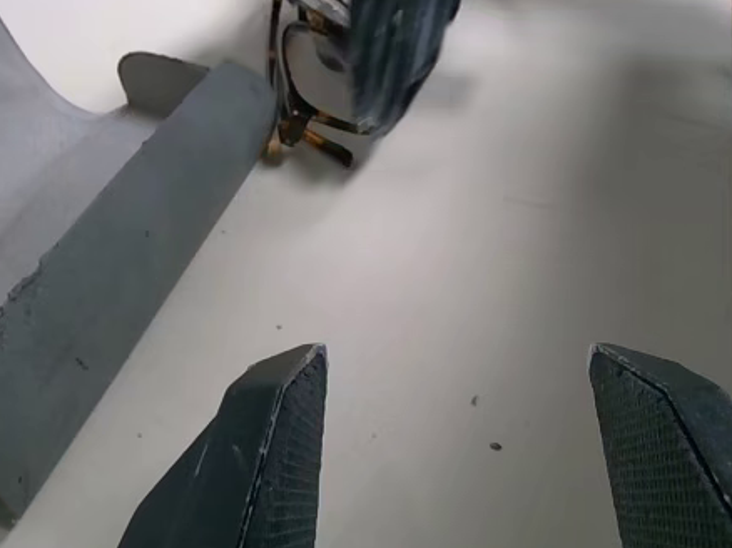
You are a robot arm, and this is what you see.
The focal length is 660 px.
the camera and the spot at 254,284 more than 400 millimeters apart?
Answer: no
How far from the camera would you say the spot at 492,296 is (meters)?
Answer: 0.191 meters
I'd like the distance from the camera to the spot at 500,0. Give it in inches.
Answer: 12.7 inches
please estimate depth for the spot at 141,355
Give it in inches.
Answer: 7.1 inches
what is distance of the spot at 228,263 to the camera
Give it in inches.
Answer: 8.0 inches
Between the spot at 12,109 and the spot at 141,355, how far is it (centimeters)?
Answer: 11.8 centimeters
